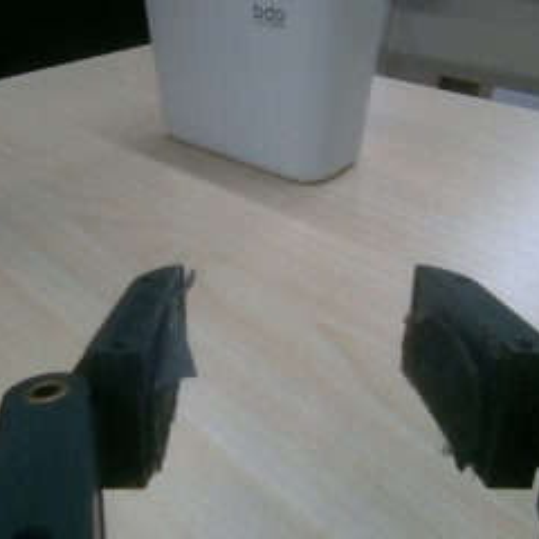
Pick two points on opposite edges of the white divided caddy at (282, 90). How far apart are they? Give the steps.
Real span ≈ 14.0 cm
Edges: (160, 90), (369, 90)
Apparent span = 369 - 160 = 209 px
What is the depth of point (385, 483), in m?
0.152
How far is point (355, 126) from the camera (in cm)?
30.0
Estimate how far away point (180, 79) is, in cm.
31.8
